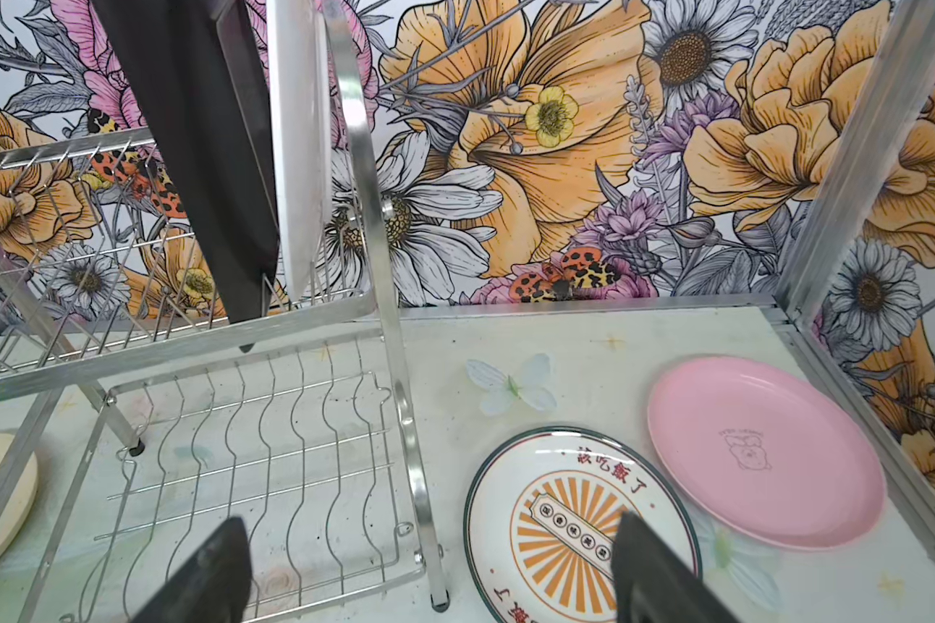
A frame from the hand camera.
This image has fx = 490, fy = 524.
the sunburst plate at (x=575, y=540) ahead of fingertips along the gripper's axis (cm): 22.5
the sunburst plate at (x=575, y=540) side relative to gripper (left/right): right
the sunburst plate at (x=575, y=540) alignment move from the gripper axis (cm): 13.6 right / 31.9 down
